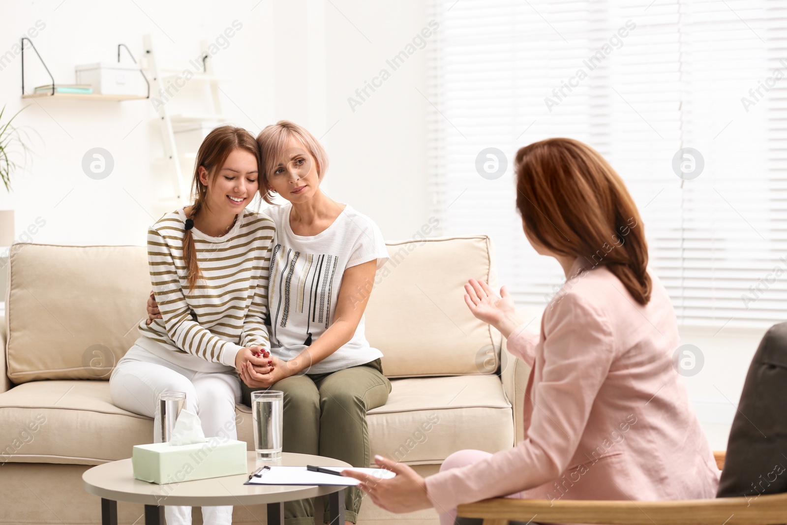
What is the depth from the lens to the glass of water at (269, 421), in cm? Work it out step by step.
Opposite edges: (266, 390), (266, 460)
Physical span across the view ≈ 18.3 cm
Span in the image = 460 - 390 = 70 px
Focal length ≈ 2020 px
Distance = focal length * physical span / span in the image = 2020 * 18.3 / 70 = 528.1 cm
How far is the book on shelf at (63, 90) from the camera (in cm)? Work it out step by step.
Opposite edges: (34, 89), (92, 89)
Physical span across the view ≈ 20.1 cm
Span in the image = 92 - 34 = 58 px
Distance = focal length * physical span / span in the image = 2020 * 20.1 / 58 = 700.0 cm
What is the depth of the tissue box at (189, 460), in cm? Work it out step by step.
Opposite edges: (132, 466), (246, 454)
Physical span across the view ≈ 29.4 cm
Span in the image = sqrt((246 - 132)^2 + (466 - 454)^2) = 115 px
Distance = focal length * physical span / span in the image = 2020 * 29.4 / 115 = 516.4 cm
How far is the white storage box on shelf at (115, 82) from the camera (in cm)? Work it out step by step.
Opposite edges: (75, 77), (146, 81)
Physical span across the view ≈ 24.9 cm
Span in the image = sqrt((146 - 75)^2 + (81 - 77)^2) = 71 px
Distance = focal length * physical span / span in the image = 2020 * 24.9 / 71 = 708.4 cm
